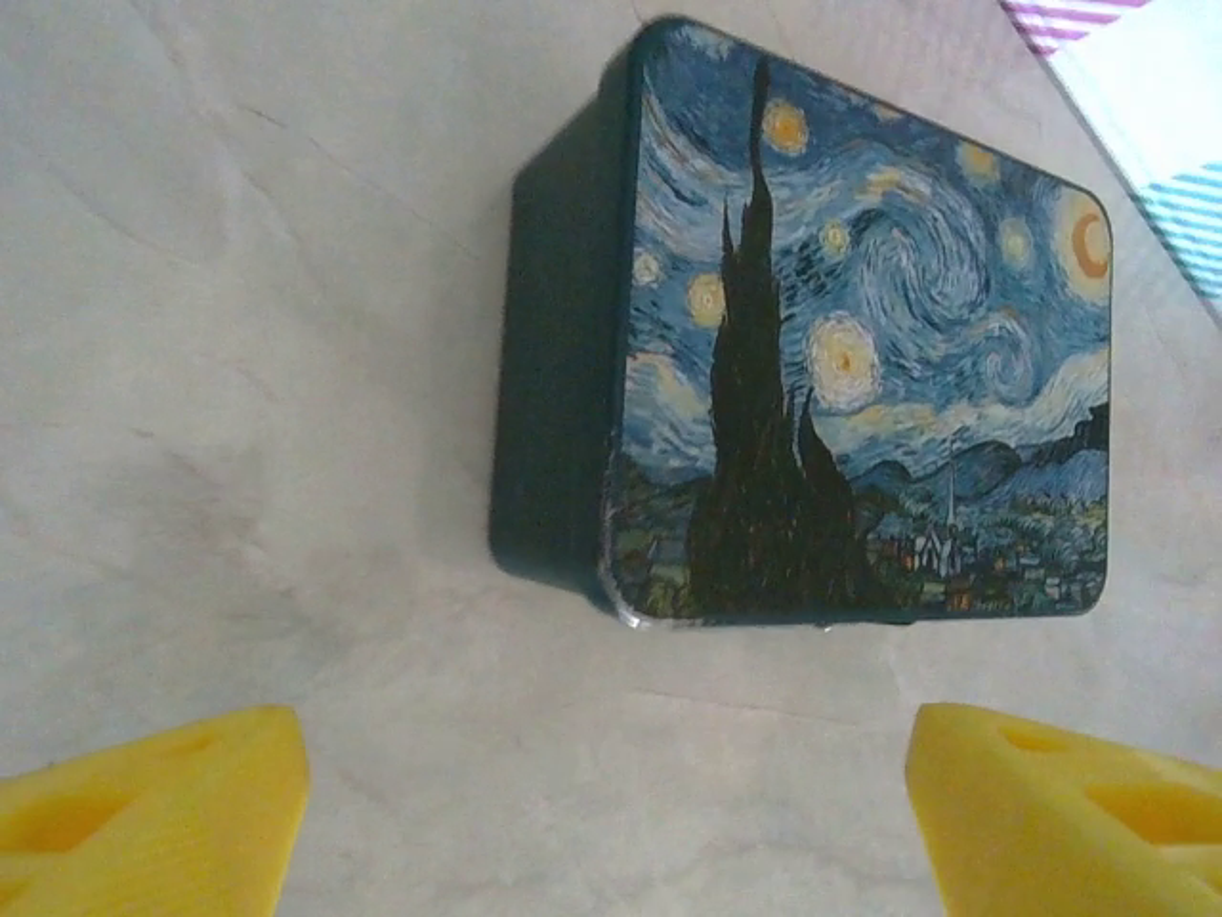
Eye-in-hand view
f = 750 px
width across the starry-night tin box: 12.7 cm.
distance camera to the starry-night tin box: 17.0 cm.
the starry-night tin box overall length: 18.1 cm.
